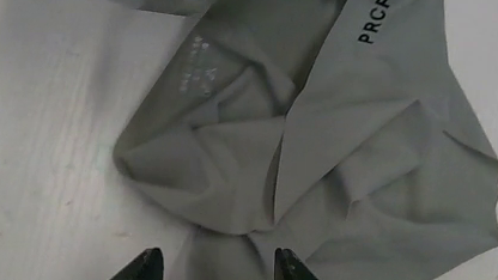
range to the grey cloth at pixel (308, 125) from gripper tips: 10.5 centimeters
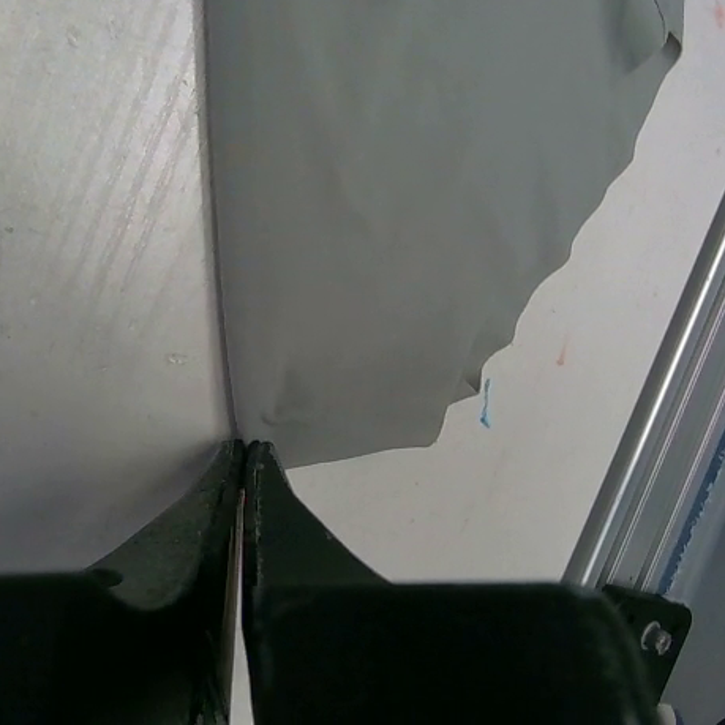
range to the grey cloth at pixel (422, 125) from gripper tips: 9.5 centimeters
